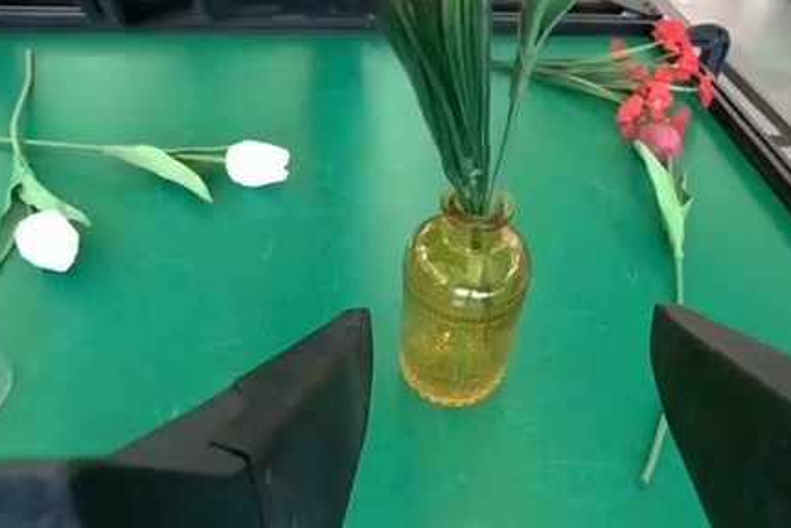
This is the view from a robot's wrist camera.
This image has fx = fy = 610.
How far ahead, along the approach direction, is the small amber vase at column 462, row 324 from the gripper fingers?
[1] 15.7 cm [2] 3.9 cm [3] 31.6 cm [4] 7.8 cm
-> 1
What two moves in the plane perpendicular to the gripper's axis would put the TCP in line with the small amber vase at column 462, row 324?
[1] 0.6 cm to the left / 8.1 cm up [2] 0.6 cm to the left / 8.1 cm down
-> 2
